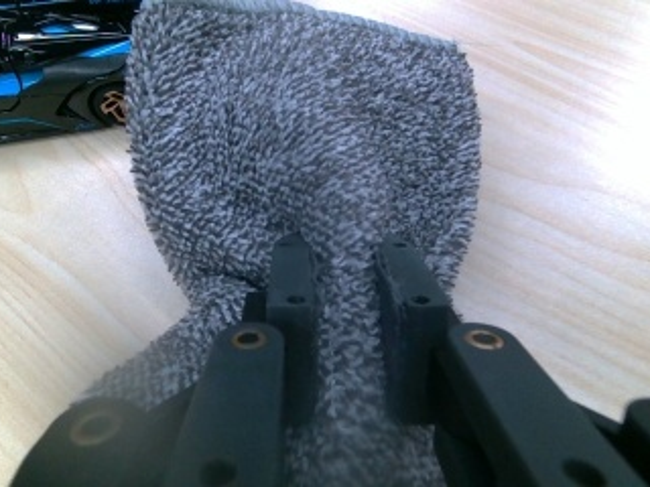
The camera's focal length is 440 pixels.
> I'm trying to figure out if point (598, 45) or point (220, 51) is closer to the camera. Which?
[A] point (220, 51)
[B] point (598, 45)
[A]
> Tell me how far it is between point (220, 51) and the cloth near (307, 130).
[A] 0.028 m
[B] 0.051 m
[A]
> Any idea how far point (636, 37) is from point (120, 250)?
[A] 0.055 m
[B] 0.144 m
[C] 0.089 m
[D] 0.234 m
[D]
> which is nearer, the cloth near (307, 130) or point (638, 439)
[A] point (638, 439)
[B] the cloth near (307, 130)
[A]
